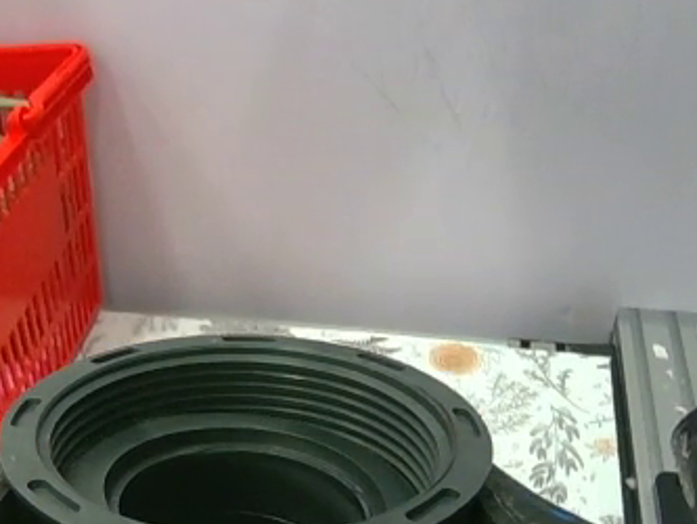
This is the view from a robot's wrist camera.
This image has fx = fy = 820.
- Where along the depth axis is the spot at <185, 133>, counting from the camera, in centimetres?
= 70.3
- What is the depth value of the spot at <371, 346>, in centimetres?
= 71.9
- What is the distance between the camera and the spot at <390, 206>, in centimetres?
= 71.1
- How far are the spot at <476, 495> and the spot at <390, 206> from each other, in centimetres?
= 60.8
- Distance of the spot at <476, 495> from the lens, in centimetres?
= 10.8
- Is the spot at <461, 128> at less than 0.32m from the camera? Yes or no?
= No.
